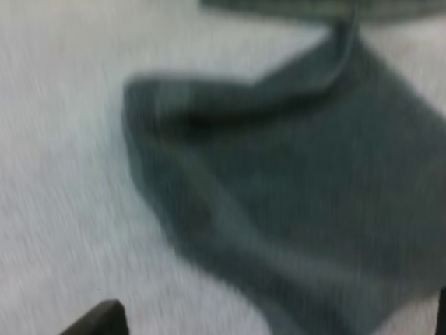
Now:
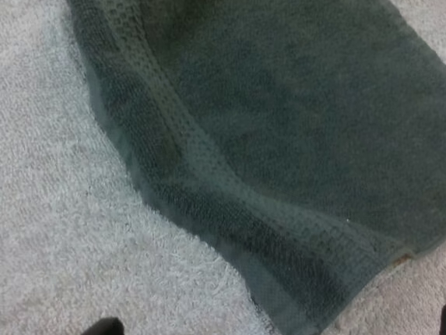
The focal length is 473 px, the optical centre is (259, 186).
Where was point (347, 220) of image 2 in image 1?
[363, 272]
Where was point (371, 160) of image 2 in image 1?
[383, 215]
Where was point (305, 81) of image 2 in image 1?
[319, 144]
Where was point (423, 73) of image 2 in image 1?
[429, 131]
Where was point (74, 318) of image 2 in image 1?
out of view
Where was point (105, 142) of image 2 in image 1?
[143, 209]
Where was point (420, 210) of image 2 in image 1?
[432, 260]
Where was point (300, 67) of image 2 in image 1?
[314, 132]
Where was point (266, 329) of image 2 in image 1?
out of view
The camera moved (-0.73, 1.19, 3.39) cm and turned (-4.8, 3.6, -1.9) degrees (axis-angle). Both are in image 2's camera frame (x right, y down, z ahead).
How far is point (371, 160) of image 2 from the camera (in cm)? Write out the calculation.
Same point in image 1: (383, 215)
Lens distortion: small
Without the rotation = (383, 215) rotated by (4.8, -3.6, 1.9) degrees = (351, 179)
Parallax in x = 351 - 371 = -20 px
Pixels from centre = 351 - 259 = 92 px
Depth = (focal length * move right - pixels from centre * move ahead) / parallax = (473 * (-0.73) - 92 * 3.39) / (-20) = (-345.29 - 311.88) / (-20) = -657.17 / (-20) = 32.9 cm
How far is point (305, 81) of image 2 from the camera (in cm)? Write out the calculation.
Same point in image 1: (319, 144)
Lens distortion: small
Without the rotation = (319, 144) rotated by (4.8, -3.6, 1.9) degrees = (291, 106)
Parallax in y = 106 - 81 = 25 px
Pixels from centre = 106 - 186 = -80 px
Depth = (focal length * move down - pixels from centre * move ahead) / parallax = (473 * 1.19 - (-80) * 3.39) / 25 = (562.87 - (-271.2)) / 25 = 834.07 / 25 = 33.4 cm
